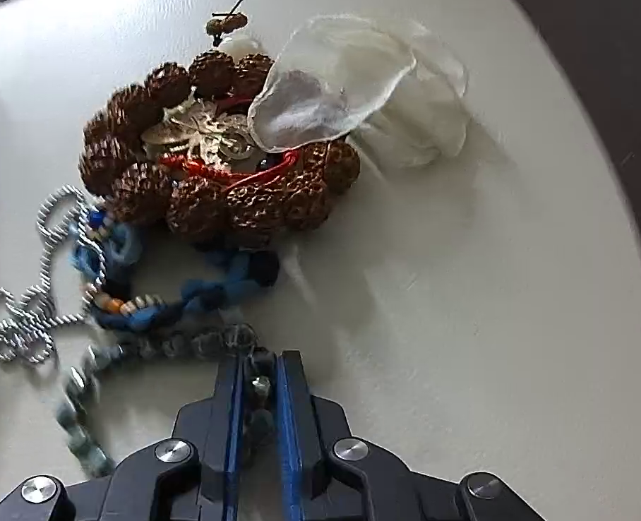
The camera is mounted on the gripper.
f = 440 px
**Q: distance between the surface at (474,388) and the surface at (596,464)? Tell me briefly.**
Roughly 5.2 cm in a straight line.

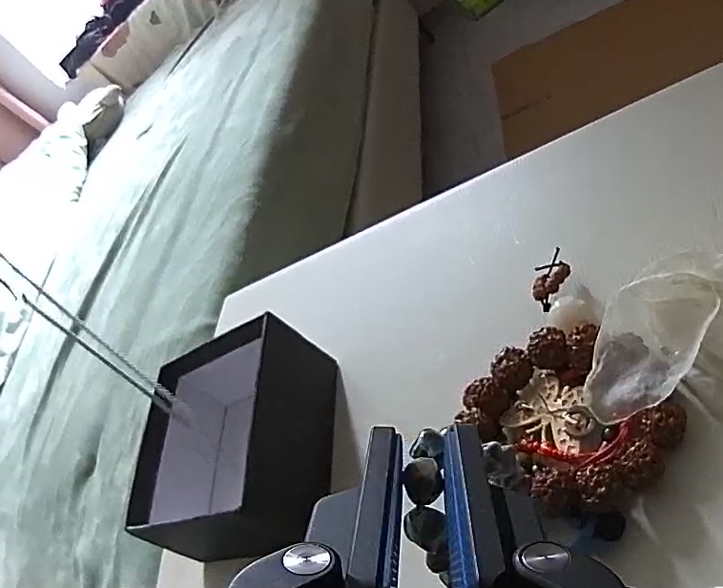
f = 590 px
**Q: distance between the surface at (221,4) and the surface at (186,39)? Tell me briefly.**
Roughly 18.4 cm in a straight line.

